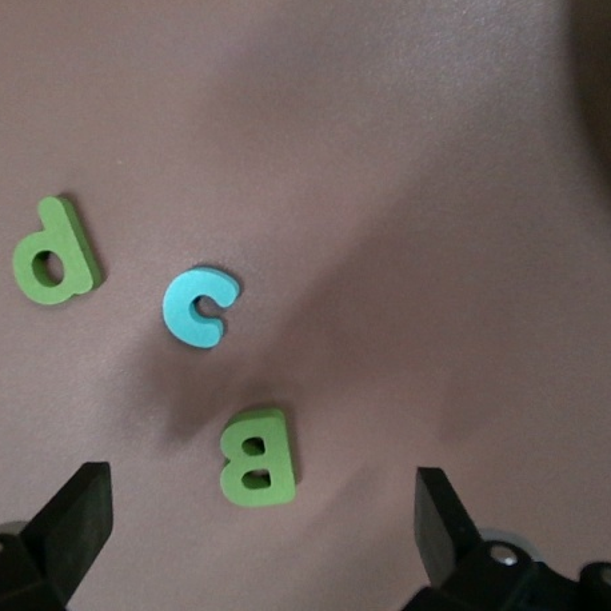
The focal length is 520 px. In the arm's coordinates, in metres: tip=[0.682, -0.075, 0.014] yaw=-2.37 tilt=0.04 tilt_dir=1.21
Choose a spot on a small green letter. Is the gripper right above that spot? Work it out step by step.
Small green letter: pixel (258, 476)
Spot straight below the gripper: (266, 479)
Gap right in the picture ≈ -0.004 m
Gap up in the picture ≈ -0.002 m
Picture right, in the arm's axes = (cos(yaw), sin(yaw)) = (cos(-2.37), sin(-2.37)) = (-0.717, -0.697)
Picture up, in the arm's axes = (-sin(yaw), cos(yaw)) = (0.697, -0.717)
Move = gap right × picture right + gap up × picture up = -0.004 × (-0.717, -0.697) + (-0.002) × (0.697, -0.717) = (0.001, 0.004) m
New position = tip + move = (0.682, -0.075) + (0.001, 0.004) = (0.683, -0.071) m
Length of the move = √(0.001² + 0.004²) = 0.004 m
Lined up (within 0.02 m)? 0.004 < 0.02, so yes
